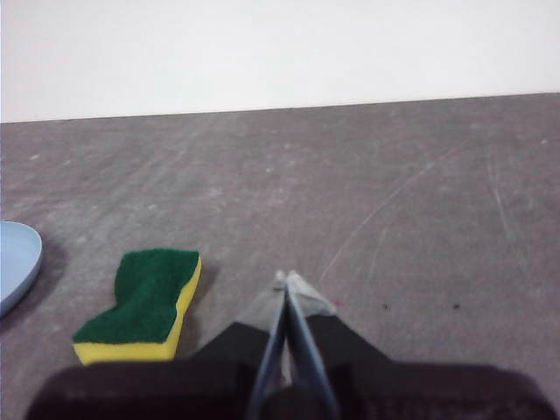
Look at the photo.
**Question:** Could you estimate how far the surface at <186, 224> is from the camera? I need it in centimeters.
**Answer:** approx. 44.4 cm

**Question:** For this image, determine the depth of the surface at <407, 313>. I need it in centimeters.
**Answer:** approx. 30.4 cm

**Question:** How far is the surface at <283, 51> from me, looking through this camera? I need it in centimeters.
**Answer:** approx. 73.3 cm

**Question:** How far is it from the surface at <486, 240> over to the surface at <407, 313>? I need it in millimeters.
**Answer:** approx. 127 mm

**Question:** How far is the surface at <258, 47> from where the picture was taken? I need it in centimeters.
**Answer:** approx. 73.5 cm

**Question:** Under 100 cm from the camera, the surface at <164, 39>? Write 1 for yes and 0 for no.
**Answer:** 1

